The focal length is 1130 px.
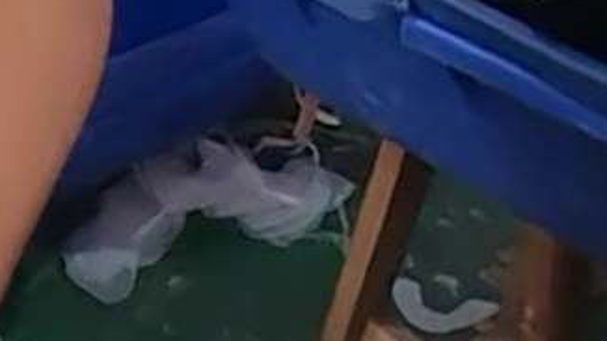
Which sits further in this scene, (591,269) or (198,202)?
(198,202)

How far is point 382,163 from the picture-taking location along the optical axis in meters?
0.923

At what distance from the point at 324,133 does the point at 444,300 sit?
1.150 ft

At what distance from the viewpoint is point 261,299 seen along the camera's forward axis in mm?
1347

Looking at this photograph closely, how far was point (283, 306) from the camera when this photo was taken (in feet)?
4.379

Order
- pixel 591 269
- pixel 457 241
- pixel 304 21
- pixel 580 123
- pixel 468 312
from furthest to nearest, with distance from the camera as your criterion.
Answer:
pixel 457 241, pixel 468 312, pixel 591 269, pixel 304 21, pixel 580 123

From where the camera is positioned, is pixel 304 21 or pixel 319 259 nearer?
pixel 304 21

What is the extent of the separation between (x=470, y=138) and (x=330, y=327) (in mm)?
442

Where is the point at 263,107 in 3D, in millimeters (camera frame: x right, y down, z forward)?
(-59, -94, 1664)

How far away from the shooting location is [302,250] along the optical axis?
1414mm

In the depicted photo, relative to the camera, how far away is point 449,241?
148.3 cm

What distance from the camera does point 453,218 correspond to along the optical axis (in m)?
1.495

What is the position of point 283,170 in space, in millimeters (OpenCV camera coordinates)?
(-27, 0, 1545)

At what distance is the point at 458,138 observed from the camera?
625 mm

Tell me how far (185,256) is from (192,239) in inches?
1.15

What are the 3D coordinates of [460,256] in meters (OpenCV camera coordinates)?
(0.203, 0.110, 1.461)

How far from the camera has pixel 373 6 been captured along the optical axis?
1.693 ft

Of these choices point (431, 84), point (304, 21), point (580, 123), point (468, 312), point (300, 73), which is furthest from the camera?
point (468, 312)

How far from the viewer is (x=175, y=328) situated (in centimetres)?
133.8

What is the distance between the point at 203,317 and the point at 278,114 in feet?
1.346

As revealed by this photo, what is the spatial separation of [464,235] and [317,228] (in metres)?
0.193

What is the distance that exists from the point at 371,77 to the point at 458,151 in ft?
0.215

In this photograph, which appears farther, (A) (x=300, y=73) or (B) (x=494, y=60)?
(A) (x=300, y=73)
